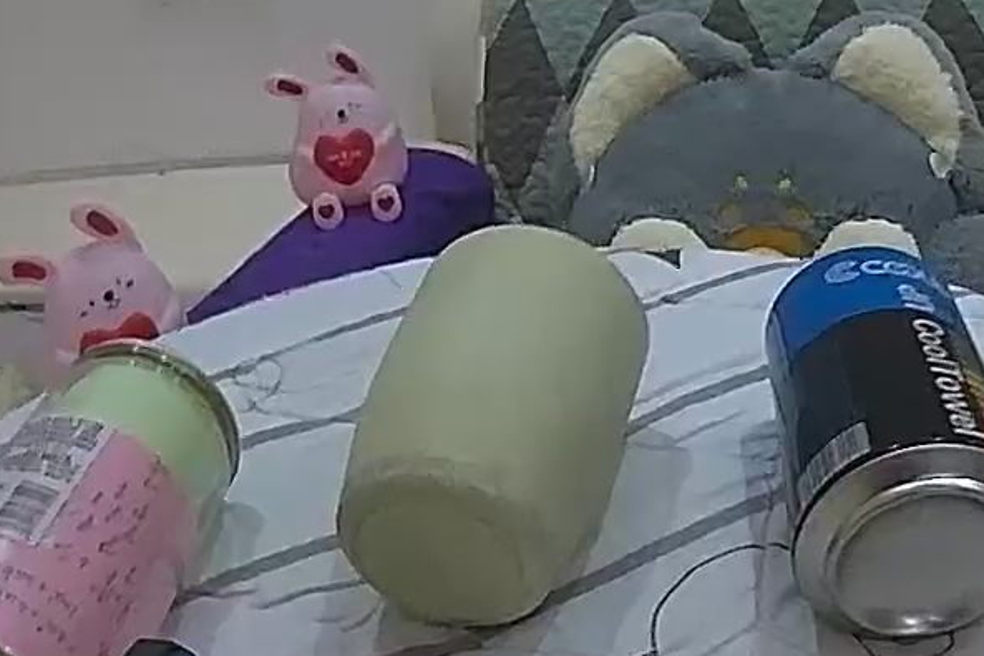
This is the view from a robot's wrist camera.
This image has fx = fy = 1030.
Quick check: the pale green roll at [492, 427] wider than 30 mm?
yes
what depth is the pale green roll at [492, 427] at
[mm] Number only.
253
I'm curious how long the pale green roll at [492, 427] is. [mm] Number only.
118
